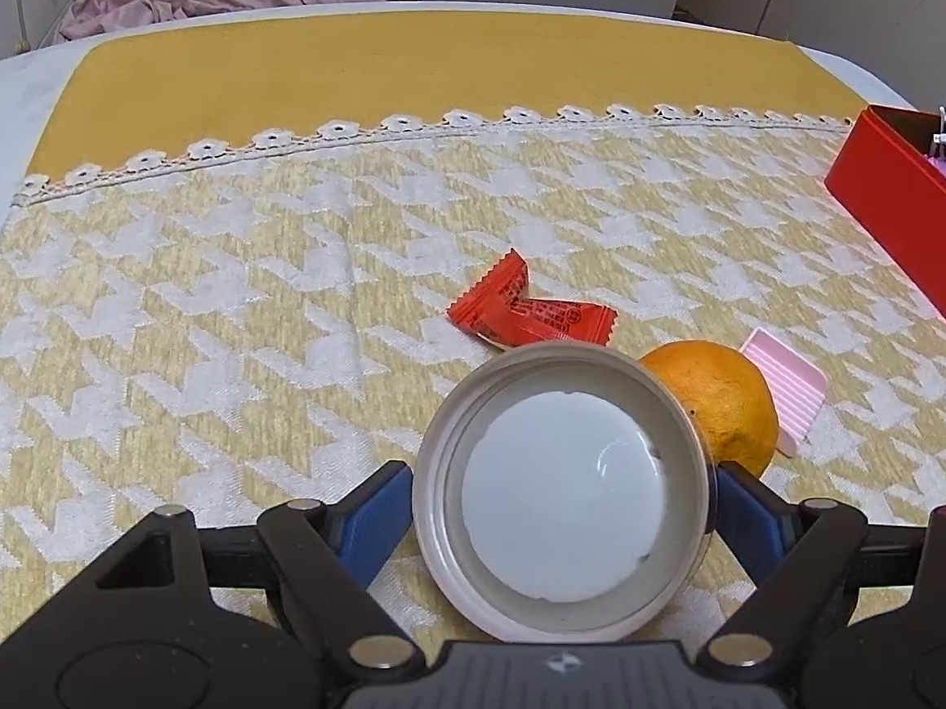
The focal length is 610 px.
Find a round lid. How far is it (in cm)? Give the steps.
Pixel: (560, 479)
Edge pixels: (413, 492), (711, 492)
Span in the image = 711 - 413 = 298 px
True span ~ 6.9 cm
Distance from the camera = focal length * true span / span in the image = 610 * 6.9 / 298 = 14.1 cm
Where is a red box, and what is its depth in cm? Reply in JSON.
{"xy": [933, 232], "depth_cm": 31.1}
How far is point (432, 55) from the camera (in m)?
0.37
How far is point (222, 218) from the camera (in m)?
0.23
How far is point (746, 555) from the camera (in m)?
0.12
